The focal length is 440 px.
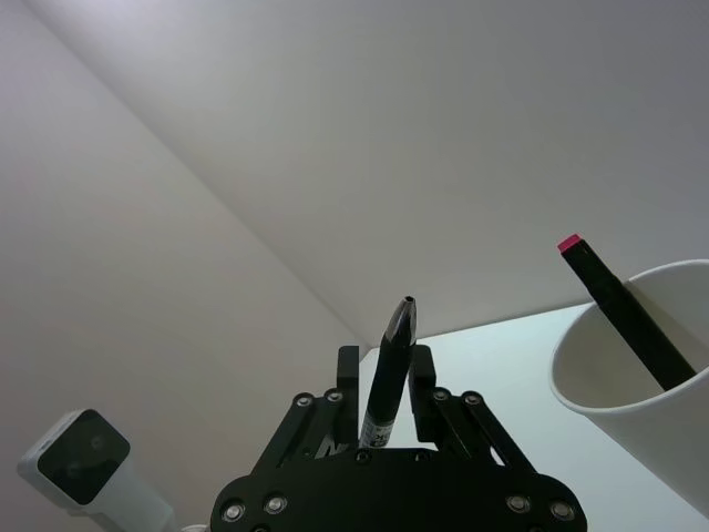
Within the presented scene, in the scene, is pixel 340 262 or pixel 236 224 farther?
pixel 236 224

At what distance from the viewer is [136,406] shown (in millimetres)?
744

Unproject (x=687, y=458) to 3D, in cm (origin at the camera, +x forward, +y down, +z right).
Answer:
(16.0, 7.1, 12.3)

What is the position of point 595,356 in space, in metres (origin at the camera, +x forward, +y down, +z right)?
(0.219, 0.046, 0.121)

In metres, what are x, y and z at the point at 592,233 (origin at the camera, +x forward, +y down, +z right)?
(0.406, -0.031, 0.221)

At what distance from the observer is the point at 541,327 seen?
0.50 meters

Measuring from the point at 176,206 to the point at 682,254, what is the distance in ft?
2.69

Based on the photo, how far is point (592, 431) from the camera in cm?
31.9

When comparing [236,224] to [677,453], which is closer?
[677,453]

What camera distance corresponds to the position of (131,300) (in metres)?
0.78

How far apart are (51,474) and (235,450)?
24.47 inches

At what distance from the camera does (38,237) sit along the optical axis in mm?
733

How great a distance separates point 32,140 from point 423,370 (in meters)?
0.89

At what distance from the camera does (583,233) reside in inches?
16.23

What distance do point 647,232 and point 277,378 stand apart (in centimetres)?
70.7

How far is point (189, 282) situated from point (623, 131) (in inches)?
29.50

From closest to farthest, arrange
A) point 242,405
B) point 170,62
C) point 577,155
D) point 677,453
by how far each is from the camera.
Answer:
point 677,453 < point 577,155 < point 170,62 < point 242,405

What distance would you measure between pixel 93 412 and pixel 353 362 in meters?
0.19

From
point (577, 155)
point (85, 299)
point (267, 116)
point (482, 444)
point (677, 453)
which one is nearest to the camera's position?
point (482, 444)

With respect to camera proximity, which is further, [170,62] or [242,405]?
[242,405]

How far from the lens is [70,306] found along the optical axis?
73.2 cm

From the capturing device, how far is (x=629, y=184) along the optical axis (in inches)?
13.73

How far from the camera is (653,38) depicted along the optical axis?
0.27 metres
